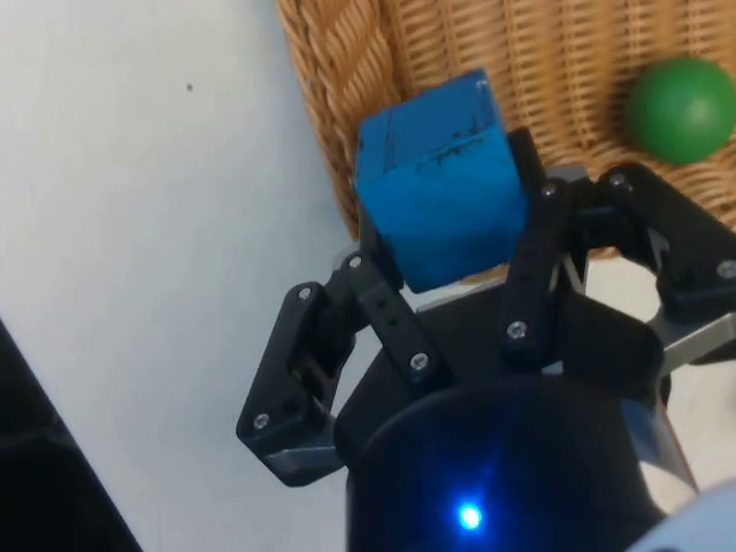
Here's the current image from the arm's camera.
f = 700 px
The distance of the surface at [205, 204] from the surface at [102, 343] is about 5.0in.
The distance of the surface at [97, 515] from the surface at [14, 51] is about 61.3in.
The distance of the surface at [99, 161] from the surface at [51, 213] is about 1.9in.
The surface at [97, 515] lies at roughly 65.8in from the camera.
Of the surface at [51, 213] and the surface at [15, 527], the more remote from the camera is the surface at [15, 527].
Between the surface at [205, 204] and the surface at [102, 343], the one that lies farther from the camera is the surface at [102, 343].
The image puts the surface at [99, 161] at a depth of 14.5in.
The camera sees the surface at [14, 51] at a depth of 13.3in.
